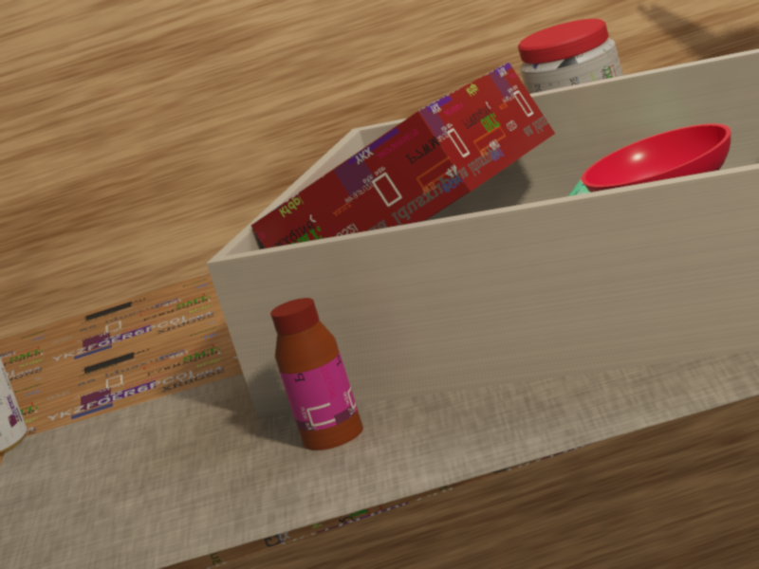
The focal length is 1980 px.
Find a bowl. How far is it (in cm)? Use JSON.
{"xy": [661, 157], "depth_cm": 138.8}
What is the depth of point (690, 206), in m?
1.240
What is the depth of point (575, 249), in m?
1.277
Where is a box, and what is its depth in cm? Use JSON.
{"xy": [416, 164], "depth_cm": 135.8}
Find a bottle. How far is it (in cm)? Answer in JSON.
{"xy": [314, 376], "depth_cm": 129.8}
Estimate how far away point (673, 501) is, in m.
2.047
